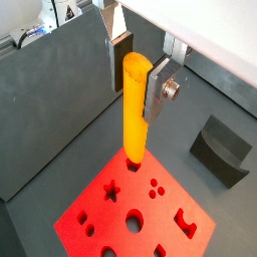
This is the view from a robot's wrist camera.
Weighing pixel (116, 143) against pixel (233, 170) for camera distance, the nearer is pixel (233, 170).
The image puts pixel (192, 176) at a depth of 0.411 metres.
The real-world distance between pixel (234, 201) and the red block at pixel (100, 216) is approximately 0.326 metres.
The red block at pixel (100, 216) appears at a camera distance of 0.315 metres.
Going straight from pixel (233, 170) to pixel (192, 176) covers 0.092 metres.
